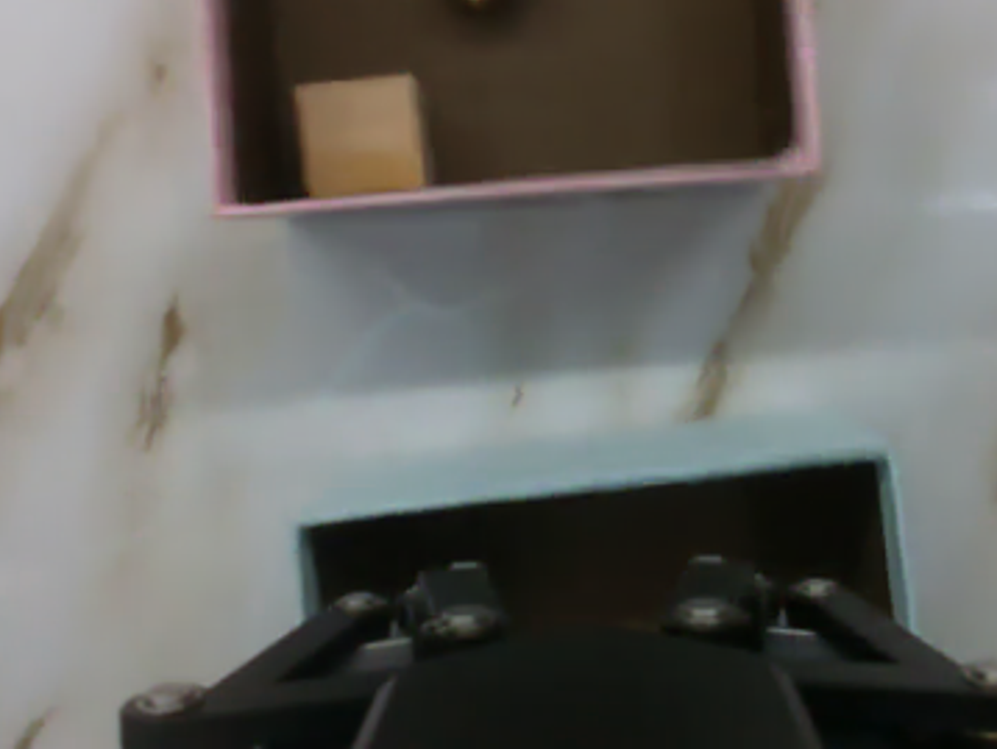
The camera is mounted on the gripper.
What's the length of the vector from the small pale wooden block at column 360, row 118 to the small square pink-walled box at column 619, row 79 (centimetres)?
around 7.7 centimetres
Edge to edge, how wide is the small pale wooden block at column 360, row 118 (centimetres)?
around 3.2 centimetres
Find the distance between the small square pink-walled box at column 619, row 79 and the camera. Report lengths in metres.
around 0.365 metres
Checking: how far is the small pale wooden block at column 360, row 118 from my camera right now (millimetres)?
around 334 millimetres
